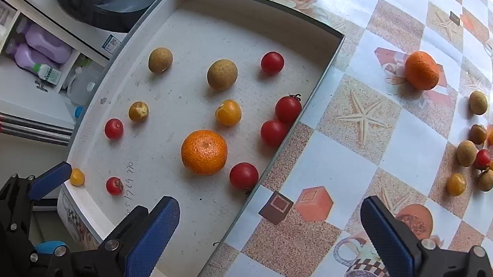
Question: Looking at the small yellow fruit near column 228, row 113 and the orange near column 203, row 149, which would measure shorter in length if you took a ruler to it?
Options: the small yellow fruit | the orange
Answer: the small yellow fruit

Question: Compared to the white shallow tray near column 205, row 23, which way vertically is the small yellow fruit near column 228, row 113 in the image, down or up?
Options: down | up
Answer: down

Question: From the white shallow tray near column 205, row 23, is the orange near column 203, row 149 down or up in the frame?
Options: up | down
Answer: down

